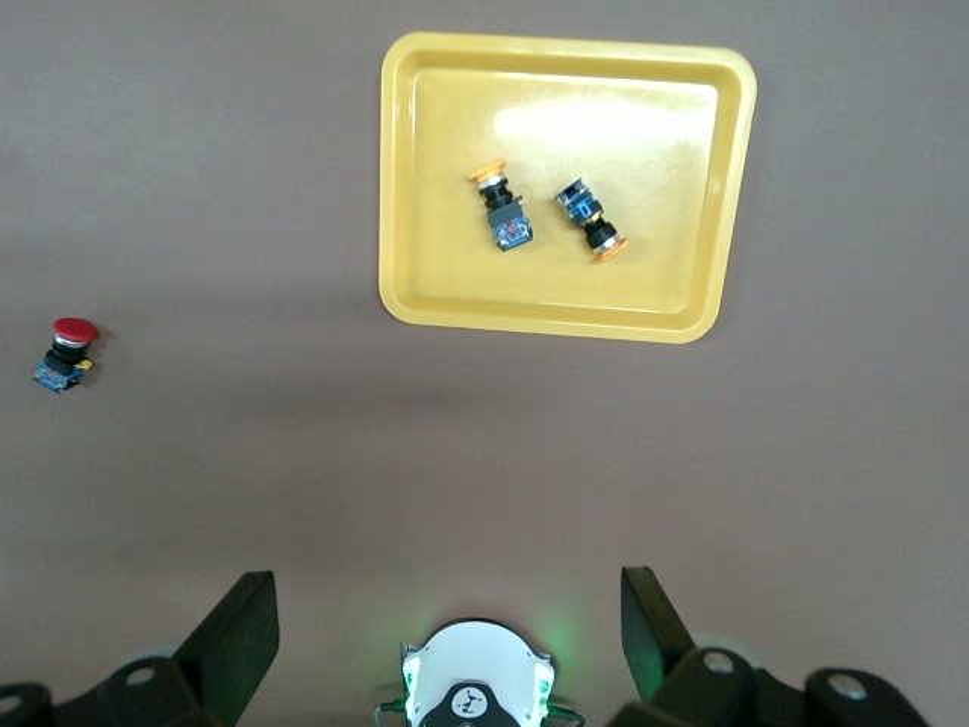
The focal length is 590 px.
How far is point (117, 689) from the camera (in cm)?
10.0
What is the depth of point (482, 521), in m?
0.677
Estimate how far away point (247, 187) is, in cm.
58.5
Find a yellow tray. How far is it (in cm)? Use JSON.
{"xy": [647, 121], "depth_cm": 54.5}
